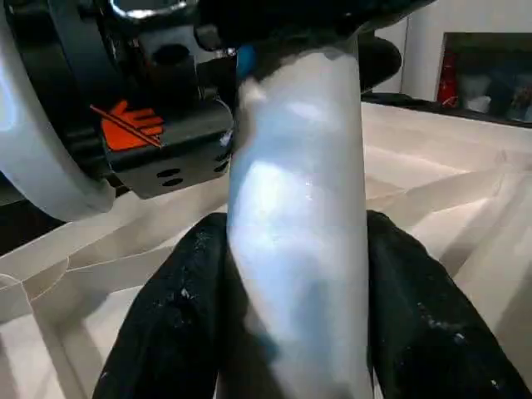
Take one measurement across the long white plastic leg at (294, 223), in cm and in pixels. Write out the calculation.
Real span ≈ 3.6 cm
Opposite edges: (229, 223), (365, 223)
Span in the image = 365 - 229 = 136 px
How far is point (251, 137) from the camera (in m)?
0.09
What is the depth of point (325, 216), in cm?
8.2
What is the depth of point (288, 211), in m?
0.08
